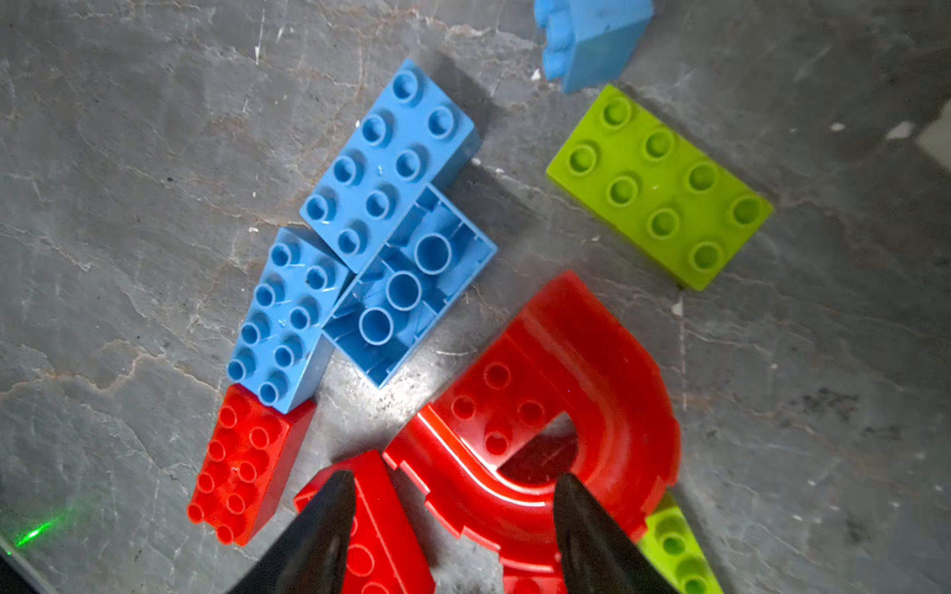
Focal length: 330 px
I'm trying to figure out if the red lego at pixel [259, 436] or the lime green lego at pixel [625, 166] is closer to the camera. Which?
The lime green lego.
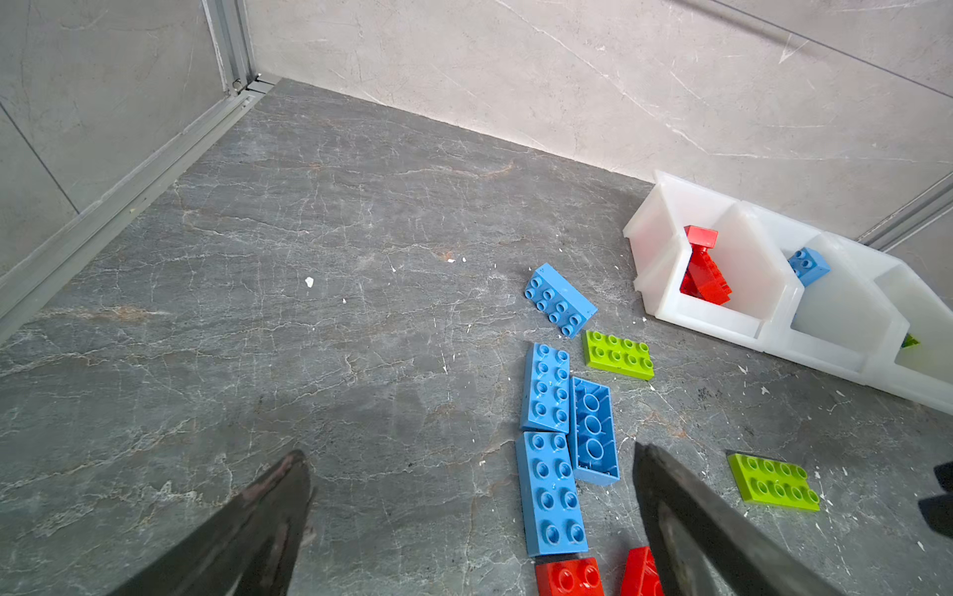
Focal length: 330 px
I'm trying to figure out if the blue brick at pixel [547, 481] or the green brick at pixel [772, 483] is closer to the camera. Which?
The blue brick.
